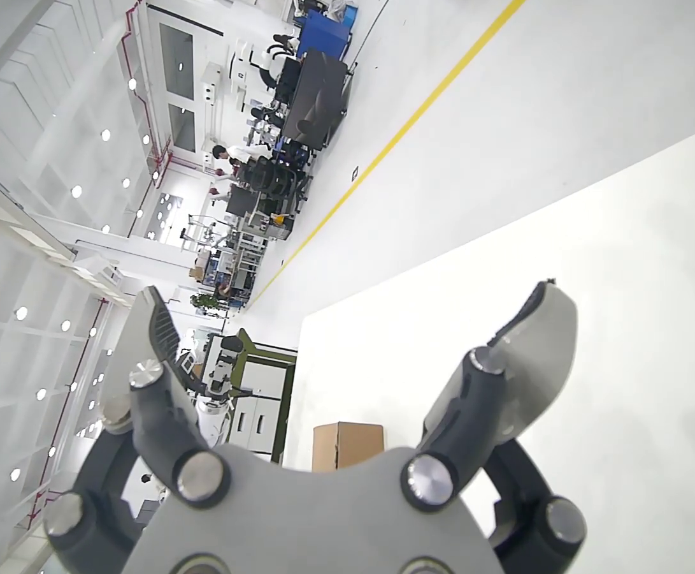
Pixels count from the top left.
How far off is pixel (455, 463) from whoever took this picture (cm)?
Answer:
7 centimeters.
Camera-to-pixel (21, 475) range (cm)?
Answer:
449 centimeters.
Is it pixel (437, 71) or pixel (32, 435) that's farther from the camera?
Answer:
Pixel (32, 435).
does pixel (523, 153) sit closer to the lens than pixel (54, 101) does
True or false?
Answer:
True.
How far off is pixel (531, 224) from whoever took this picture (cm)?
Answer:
33 centimeters.
